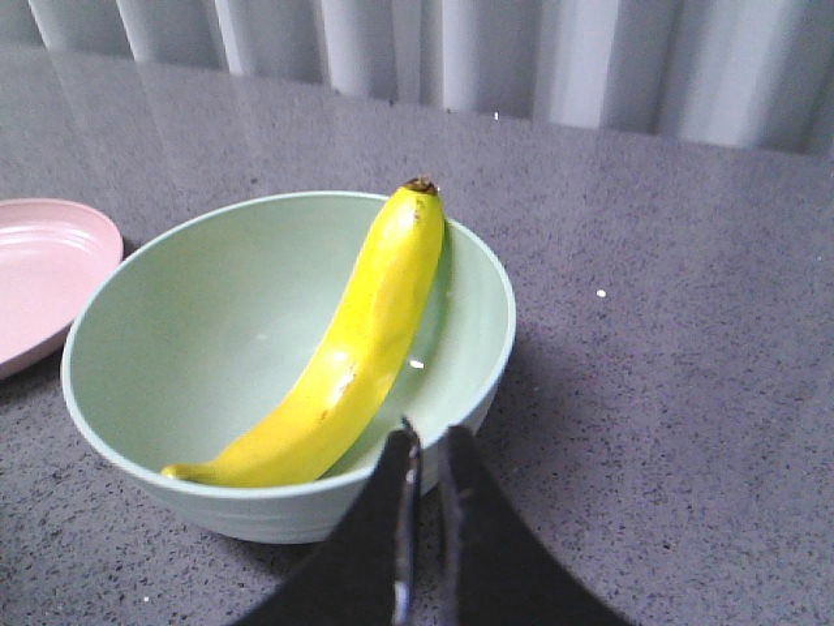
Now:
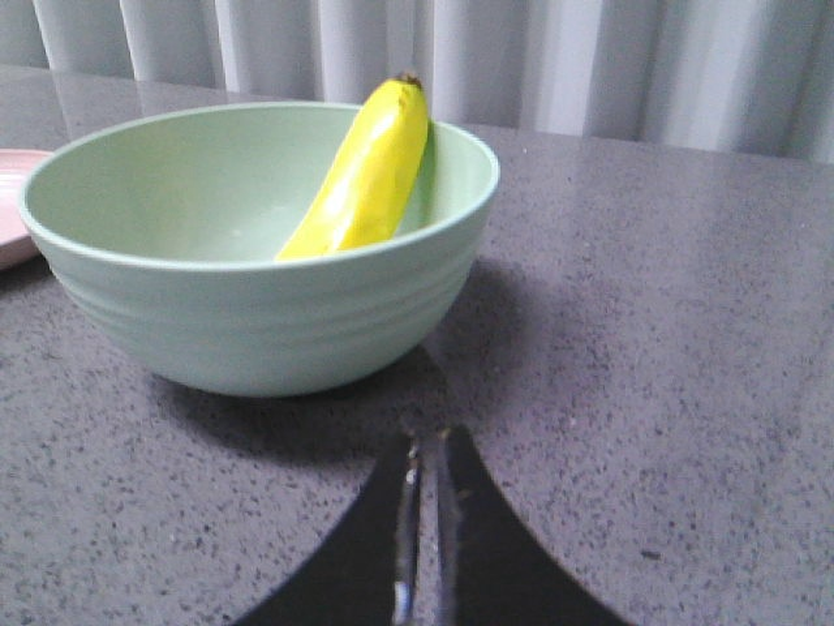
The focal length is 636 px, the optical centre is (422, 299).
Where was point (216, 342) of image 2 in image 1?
[262, 532]
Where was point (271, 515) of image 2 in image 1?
out of view
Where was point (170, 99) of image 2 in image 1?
[173, 90]
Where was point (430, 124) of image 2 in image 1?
[445, 225]
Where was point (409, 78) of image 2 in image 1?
[423, 186]
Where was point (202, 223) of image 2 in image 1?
[229, 317]
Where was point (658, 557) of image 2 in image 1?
out of view
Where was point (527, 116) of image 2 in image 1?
[541, 100]
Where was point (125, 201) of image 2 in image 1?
[156, 316]
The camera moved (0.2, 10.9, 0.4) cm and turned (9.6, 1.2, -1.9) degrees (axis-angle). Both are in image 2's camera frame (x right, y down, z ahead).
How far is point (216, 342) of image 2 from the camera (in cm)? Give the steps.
Same point in image 1: (262, 532)
Lens distortion: small
Without the rotation = (262, 532) rotated by (-9.6, -1.2, 1.9) degrees = (224, 658)
Shift in y = 658 - 342 = 316 px
Pixels from centre = 658 - 299 = 359 px
Depth = (focal length * move down - pixels from centre * move ahead) / shift = (636 * 10.9 - 359 * 0.4) / 316 = (6932.4 - 143.6) / 316 = 6788.8 / 316 = 21.5 cm
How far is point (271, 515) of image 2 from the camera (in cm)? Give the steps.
Same point in image 1: out of view, so can't triangulate
Estimated depth ~ 23.1 cm
